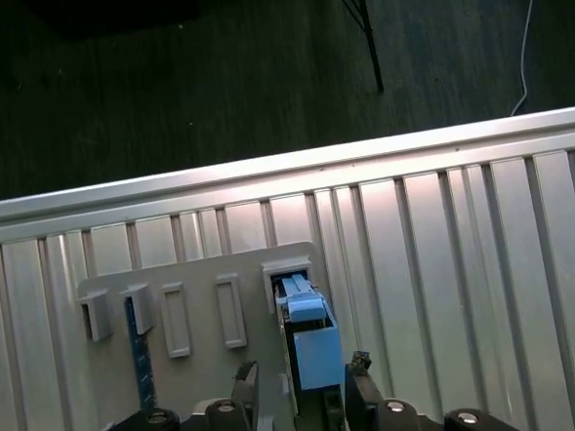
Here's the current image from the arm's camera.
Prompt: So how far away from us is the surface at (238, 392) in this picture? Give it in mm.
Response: In camera coordinates, the surface at (238, 392) has a depth of 126 millimetres.

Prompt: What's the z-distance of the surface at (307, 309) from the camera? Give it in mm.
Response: The distance from the camera to the surface at (307, 309) is 175 millimetres.

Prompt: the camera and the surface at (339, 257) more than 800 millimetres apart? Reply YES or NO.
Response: NO.

